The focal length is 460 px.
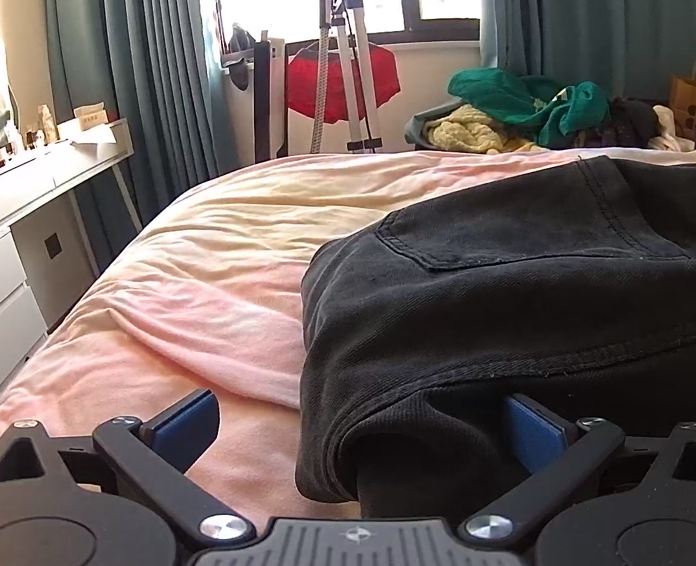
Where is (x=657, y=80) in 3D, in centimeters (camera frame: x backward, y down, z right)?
(-154.2, -91.6, 138.3)

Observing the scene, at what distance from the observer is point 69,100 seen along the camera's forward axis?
1649mm

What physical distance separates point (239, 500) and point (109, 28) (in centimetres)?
203.0

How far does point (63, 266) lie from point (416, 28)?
1842 millimetres

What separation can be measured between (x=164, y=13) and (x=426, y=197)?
159.7cm

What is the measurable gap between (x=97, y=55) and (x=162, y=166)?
60.9 cm

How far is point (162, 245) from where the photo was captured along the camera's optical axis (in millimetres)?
514

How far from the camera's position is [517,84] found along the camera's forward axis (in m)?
1.521

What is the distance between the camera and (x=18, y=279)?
1.024m

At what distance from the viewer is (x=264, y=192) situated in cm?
60.2

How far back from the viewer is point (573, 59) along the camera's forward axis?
1543 millimetres

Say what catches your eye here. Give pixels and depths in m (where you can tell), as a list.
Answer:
- pink bedspread [208,264]: 0.460 m
- garment steamer stand [354,62]

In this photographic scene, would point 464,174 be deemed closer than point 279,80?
Yes

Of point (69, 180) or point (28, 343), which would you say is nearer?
point (28, 343)

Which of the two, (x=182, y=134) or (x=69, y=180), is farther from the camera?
(x=182, y=134)

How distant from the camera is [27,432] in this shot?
7.9cm

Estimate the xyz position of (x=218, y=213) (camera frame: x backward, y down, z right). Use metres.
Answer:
(-0.568, -0.090, -0.167)

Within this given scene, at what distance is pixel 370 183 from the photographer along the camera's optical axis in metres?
0.621
